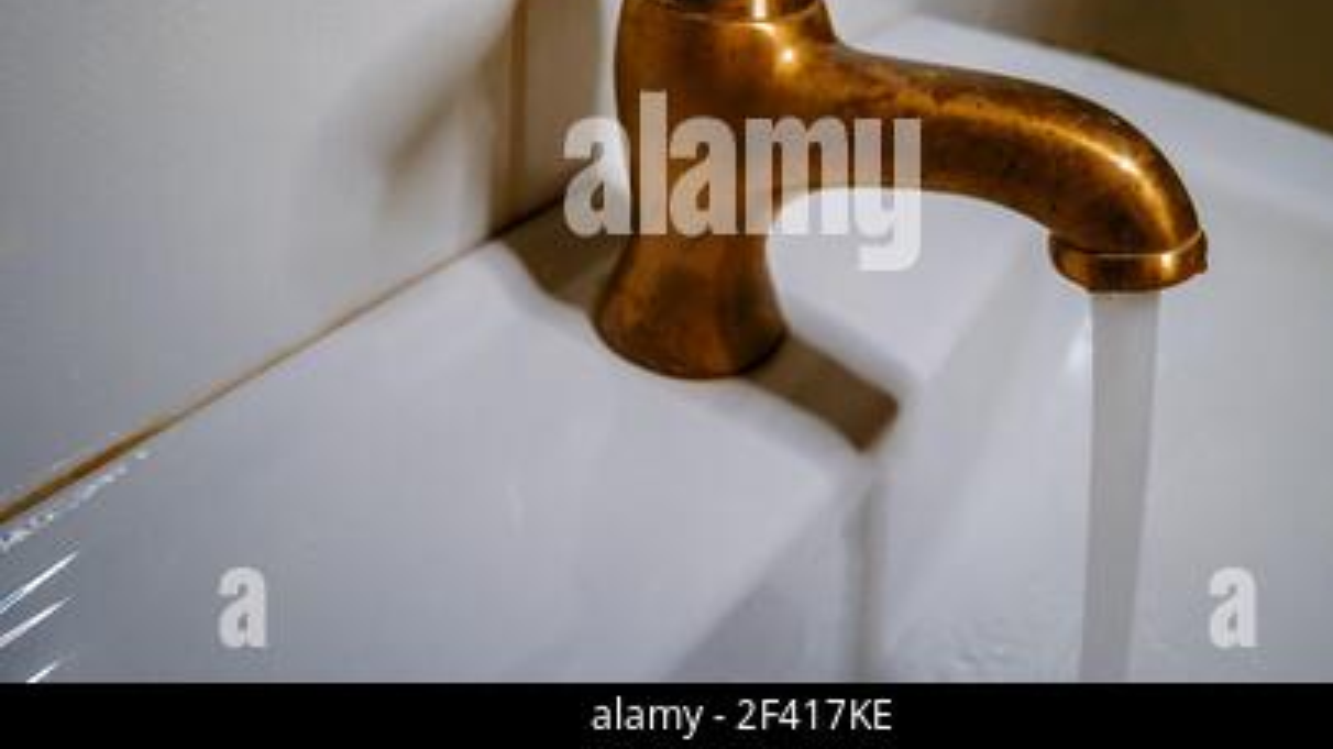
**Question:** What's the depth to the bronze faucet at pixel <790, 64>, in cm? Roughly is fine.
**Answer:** 32

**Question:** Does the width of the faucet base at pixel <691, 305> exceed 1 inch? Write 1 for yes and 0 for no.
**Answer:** 1

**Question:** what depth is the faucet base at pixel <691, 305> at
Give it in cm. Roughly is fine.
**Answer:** 37

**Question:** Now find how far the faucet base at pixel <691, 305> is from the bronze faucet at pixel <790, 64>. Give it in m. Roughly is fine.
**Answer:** 0.08

